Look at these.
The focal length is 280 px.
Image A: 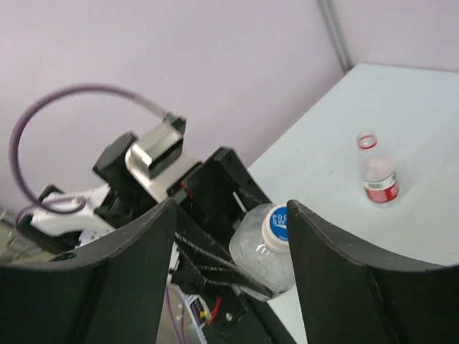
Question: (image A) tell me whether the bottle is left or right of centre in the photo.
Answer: Right

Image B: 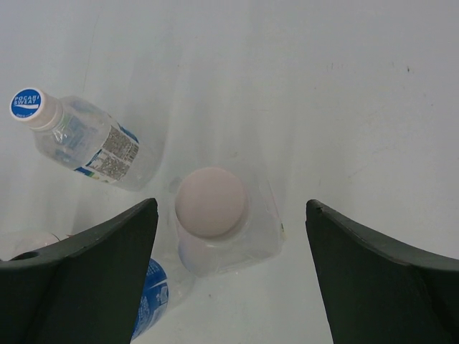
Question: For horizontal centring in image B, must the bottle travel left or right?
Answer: Right

